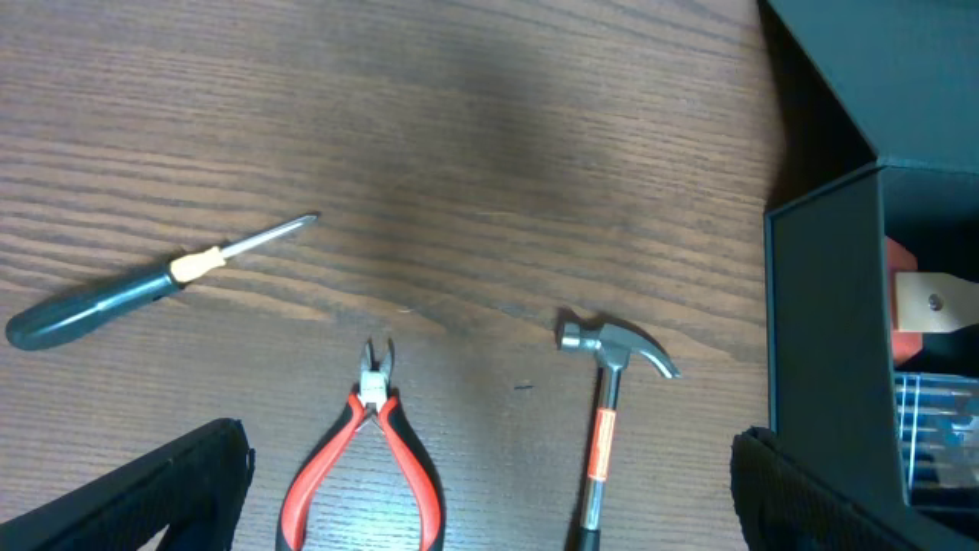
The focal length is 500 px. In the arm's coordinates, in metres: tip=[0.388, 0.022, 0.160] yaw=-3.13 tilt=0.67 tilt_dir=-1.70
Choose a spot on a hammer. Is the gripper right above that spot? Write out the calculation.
Hammer: at (609, 342)
Where the gripper would land: (455, 406)
Error right in the picture ≈ 0.080 m
Error up in the picture ≈ 0.034 m
Picture right, in the arm's axes = (cos(yaw), sin(yaw)) = (cos(-3.13), sin(-3.13)) = (-1.000, -0.012)
Picture up, in the arm's axes = (-sin(yaw), cos(yaw)) = (0.012, -1.000)
Move = error right × picture right + error up × picture up = 0.080 × (-1.000, -0.012) + 0.034 × (0.012, -1.000) = (-0.080, -0.035) m
Target = tip + move = (0.388, 0.022) + (-0.080, -0.035) = (0.308, -0.013) m
Distance to move = √((-0.080)² + (-0.035)²) = 0.087 m
Lined up (within 0.02 m)? 0.087 ≥ 0.02, so no
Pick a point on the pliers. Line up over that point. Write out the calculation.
Pliers: at (372, 403)
Where the gripper would land: (455, 406)
Error right in the picture ≈ -0.042 m
Error up in the picture ≈ 0.001 m
Picture right, in the arm's axes = (cos(yaw), sin(yaw)) = (cos(-3.13), sin(-3.13)) = (-1.000, -0.012)
Picture up, in the arm's axes = (-sin(yaw), cos(yaw)) = (0.012, -1.000)
Move = error right × picture right + error up × picture up = -0.042 × (-1.000, -0.012) + 0.001 × (0.012, -1.000) = (0.042, 0.000) m
Target = tip + move = (0.388, 0.022) + (0.042, 0.000) = (0.430, 0.022) m
Distance to move = √(0.042² + 0.000²) = 0.042 m
Already lined up (within 0.02 m)? 0.042 ≥ 0.02, so no
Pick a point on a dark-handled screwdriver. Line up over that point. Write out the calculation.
Dark-handled screwdriver: at (55, 322)
Where the gripper would land: (455, 406)
Error right in the picture ≈ -0.190 m
Error up in the picture ≈ 0.038 m
Picture right, in the arm's axes = (cos(yaw), sin(yaw)) = (cos(-3.13), sin(-3.13)) = (-1.000, -0.012)
Picture up, in the arm's axes = (-sin(yaw), cos(yaw)) = (0.012, -1.000)
Move = error right × picture right + error up × picture up = -0.190 × (-1.000, -0.012) + 0.038 × (0.012, -1.000) = (0.190, -0.036) m
Target = tip + move = (0.388, 0.022) + (0.190, -0.036) = (0.578, -0.014) m
Distance to move = √(0.190² + (-0.036)²) = 0.193 m
Already lined up (within 0.02 m)? 0.193 ≥ 0.02, so no
